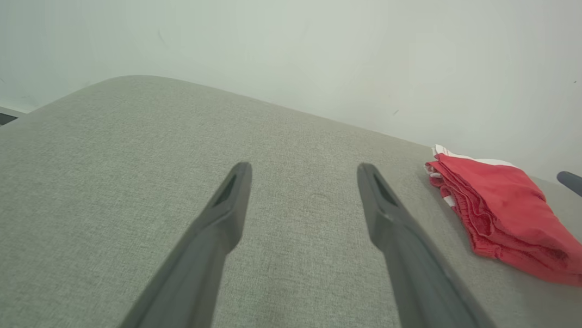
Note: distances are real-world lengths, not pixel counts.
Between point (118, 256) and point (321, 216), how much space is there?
17.0cm

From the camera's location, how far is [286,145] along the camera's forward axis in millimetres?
345

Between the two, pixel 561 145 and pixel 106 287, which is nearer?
pixel 106 287

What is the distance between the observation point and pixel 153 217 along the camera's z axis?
21.8cm

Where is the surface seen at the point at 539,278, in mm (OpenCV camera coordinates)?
(259, 119, 257)

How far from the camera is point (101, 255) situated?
0.613ft

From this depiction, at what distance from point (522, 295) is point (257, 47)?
2.004ft

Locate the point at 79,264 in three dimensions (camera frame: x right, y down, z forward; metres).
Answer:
(-0.146, 0.070, 0.179)

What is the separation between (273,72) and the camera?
626mm

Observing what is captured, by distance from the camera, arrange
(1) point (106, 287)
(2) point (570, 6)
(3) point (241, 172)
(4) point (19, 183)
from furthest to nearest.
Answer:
(2) point (570, 6) → (4) point (19, 183) → (1) point (106, 287) → (3) point (241, 172)

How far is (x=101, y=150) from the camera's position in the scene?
26.8 centimetres

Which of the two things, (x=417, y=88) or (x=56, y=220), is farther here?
(x=417, y=88)

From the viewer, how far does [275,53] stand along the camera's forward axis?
60.2 cm

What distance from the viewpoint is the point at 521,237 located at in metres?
0.244

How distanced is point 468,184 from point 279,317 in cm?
24.7

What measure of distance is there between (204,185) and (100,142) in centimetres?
12.9

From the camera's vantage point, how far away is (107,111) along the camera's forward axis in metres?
0.332
